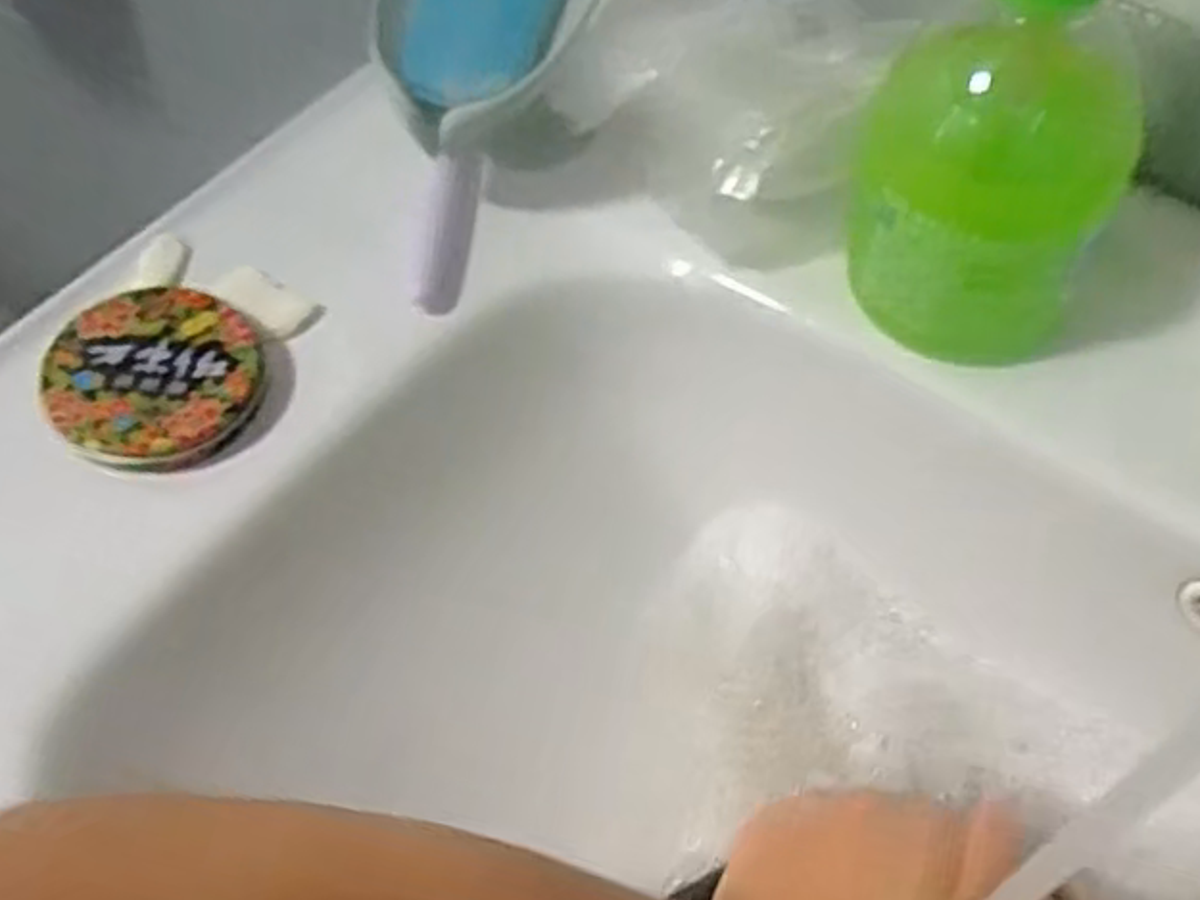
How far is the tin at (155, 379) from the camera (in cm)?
40.0
